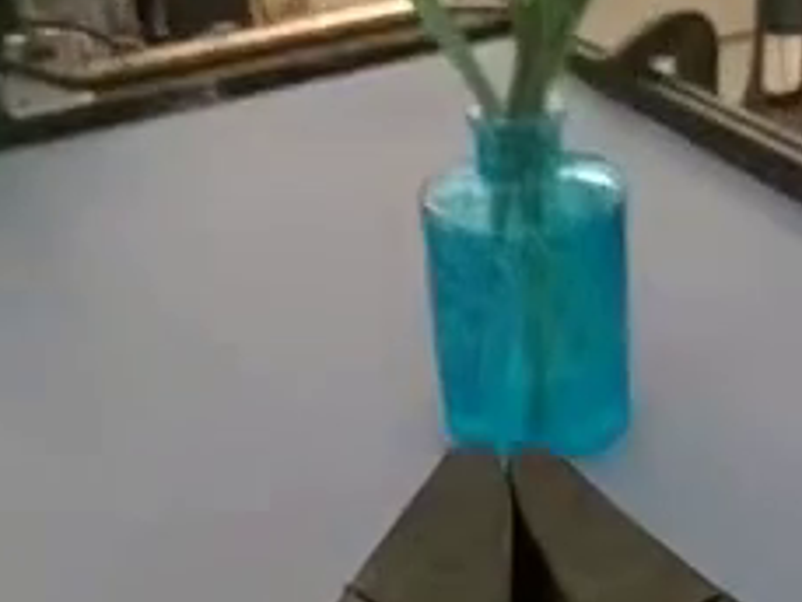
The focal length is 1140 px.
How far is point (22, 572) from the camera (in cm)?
35.1
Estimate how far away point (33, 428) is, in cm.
42.3
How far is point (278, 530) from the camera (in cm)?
35.7
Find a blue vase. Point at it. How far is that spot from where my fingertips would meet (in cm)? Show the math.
Where the fingertips would meet: at (513, 499), depth ≈ 10.9 cm
Blue vase: at (516, 211), depth ≈ 34.8 cm
Forward = object depth - fingertip depth = 34.8 - 10.9 = 23.9 cm
Right of the fingertips ≈ 2.4 cm
Down from the fingertips ≈ -4.7 cm
Total distance = sqrt(forward^2 + right^2 + down^2) = sqrt(23.9^2 + 2.4^2 + (-4.7)^2) = 24.5 cm
